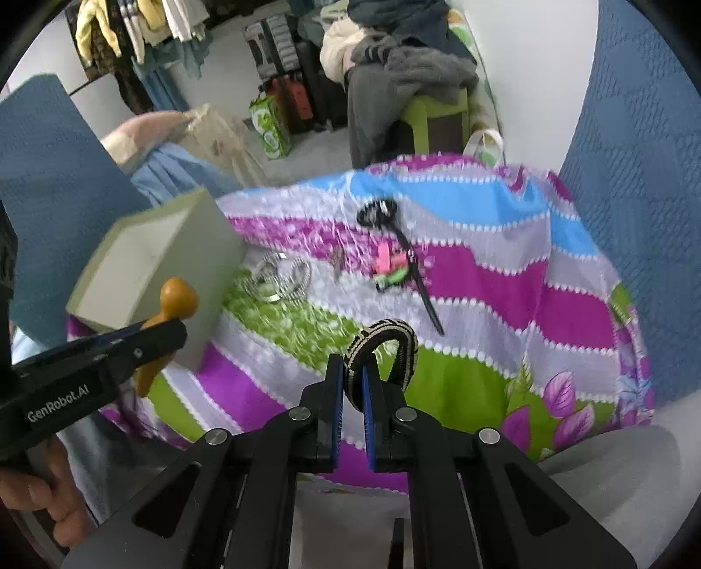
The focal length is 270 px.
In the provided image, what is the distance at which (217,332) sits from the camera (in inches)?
10.50

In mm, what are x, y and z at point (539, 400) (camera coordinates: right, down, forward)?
(152, 87, 162)

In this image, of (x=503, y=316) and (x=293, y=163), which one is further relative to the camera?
(x=293, y=163)

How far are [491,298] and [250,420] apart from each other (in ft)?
0.811

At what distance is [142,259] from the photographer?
37.5cm

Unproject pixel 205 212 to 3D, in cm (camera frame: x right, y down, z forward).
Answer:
(-15.5, -8.6, 25.4)

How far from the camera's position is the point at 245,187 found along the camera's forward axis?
0.823 m

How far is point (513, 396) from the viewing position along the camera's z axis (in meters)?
0.167

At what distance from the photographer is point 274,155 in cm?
132.2

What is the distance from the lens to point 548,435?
0.148m

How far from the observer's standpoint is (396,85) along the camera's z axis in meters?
0.468

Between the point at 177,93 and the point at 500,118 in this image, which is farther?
the point at 177,93

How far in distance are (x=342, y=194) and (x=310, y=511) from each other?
65.2 centimetres

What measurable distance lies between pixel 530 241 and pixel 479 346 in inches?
4.97

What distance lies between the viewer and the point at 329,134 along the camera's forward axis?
140.2cm

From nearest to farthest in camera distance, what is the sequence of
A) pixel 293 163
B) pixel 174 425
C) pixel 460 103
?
1. pixel 174 425
2. pixel 460 103
3. pixel 293 163

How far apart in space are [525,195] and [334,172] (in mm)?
1043

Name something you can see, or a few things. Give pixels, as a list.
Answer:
- black-and-cream bangle (386, 345)
